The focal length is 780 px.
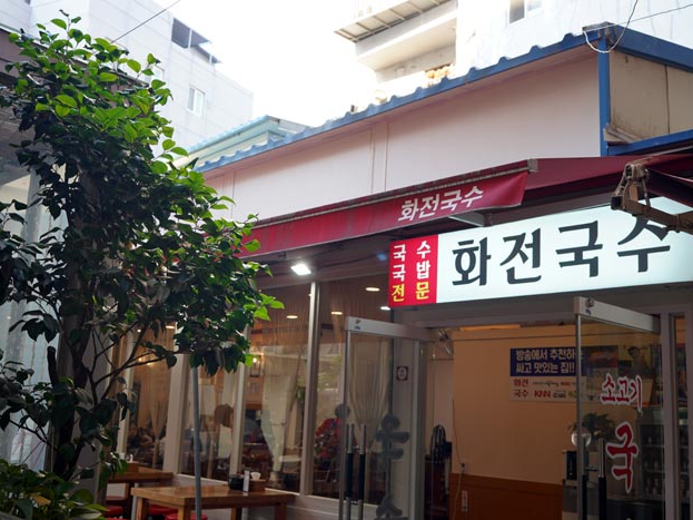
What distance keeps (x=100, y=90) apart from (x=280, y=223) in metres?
3.60

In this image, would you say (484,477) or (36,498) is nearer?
(36,498)

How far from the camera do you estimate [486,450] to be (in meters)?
11.5

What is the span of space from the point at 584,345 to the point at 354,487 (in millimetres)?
2736

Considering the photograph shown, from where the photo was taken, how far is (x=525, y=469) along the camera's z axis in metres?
10.9

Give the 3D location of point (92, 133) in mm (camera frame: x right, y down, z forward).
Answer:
(-1269, -635, 3884)

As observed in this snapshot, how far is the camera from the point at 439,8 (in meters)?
26.0

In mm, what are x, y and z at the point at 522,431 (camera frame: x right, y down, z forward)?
(2516, 2453, 11108)

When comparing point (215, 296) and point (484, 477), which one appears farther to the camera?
point (484, 477)

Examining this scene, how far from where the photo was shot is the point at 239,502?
7.95 meters

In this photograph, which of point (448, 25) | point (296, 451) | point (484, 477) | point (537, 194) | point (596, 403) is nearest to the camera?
point (596, 403)

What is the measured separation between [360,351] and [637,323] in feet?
8.49

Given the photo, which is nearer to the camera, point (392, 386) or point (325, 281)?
point (392, 386)

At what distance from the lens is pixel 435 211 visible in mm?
5886

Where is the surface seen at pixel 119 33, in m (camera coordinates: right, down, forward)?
(-8.02, -7.98, 27.43)

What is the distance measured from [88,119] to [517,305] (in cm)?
424

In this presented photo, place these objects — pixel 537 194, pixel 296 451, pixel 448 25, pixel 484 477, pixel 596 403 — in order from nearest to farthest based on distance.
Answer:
pixel 596 403, pixel 537 194, pixel 296 451, pixel 484 477, pixel 448 25

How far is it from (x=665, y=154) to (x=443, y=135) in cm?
252

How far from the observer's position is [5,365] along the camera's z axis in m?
3.93

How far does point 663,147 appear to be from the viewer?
552 centimetres

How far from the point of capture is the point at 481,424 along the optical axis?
1165 centimetres

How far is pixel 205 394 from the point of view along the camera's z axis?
33.5 ft

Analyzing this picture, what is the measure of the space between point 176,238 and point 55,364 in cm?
91
